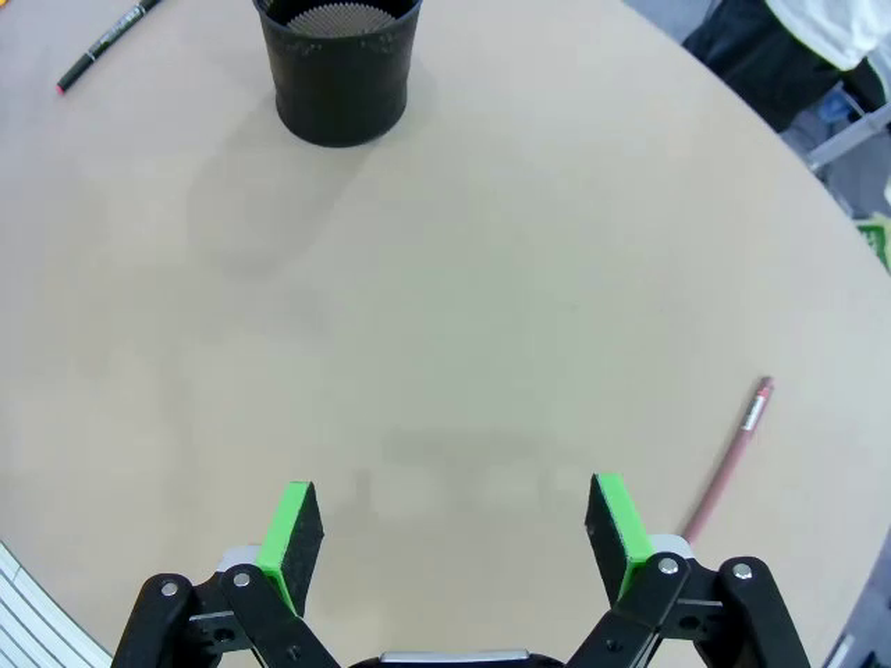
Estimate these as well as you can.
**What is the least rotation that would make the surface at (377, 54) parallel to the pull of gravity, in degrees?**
4

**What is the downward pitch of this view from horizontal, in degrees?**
77

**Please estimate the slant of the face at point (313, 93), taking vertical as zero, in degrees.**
1

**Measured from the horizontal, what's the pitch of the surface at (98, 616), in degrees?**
0

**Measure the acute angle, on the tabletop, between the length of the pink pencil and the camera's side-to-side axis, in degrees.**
53

